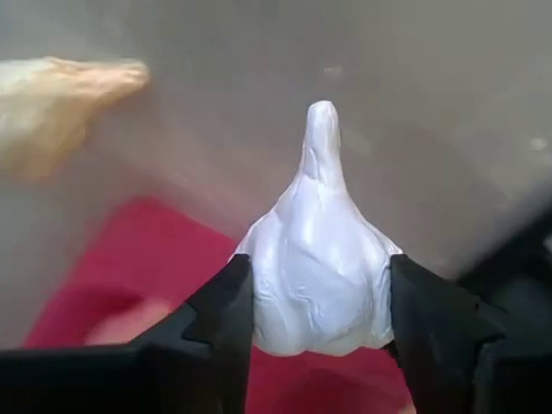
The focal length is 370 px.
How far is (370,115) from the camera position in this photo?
0.574 ft

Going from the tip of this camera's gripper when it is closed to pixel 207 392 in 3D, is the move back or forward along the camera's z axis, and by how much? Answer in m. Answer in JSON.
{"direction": "back", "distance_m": 0.049}

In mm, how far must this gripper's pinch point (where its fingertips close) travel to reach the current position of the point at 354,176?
94

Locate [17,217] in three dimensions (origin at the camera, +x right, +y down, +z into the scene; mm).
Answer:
(-128, 5, 189)

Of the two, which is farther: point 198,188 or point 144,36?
point 198,188

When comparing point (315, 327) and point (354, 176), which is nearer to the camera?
point (315, 327)

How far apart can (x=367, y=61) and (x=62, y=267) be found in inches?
7.48

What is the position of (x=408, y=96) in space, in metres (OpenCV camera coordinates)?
(0.062, -0.052, 0.171)

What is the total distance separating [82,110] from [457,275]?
23.0 cm

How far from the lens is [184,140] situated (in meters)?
0.174

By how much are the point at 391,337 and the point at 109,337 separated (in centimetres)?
18.3

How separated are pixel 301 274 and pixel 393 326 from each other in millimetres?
28

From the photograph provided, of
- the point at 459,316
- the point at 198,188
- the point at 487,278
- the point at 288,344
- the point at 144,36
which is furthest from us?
the point at 487,278

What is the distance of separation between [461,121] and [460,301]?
13.6 cm

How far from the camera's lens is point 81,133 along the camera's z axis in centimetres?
14.7

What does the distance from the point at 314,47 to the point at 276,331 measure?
0.384 feet

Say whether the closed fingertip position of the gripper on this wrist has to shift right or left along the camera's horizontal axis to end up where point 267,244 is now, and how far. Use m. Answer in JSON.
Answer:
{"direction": "left", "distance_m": 0.018}

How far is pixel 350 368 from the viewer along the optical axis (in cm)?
21.6

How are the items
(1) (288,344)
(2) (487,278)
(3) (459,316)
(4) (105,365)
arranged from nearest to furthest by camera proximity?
(4) (105,365) → (3) (459,316) → (1) (288,344) → (2) (487,278)

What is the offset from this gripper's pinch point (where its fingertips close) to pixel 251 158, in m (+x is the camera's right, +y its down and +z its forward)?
(-0.028, -0.043, 0.073)

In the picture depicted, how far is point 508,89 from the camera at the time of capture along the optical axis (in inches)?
6.81

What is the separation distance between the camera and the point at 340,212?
10.7 cm

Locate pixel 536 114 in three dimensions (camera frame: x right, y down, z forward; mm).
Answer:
(132, -47, 181)

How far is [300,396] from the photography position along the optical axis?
9.06 inches

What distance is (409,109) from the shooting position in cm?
17.5

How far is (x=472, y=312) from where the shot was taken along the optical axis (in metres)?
0.068
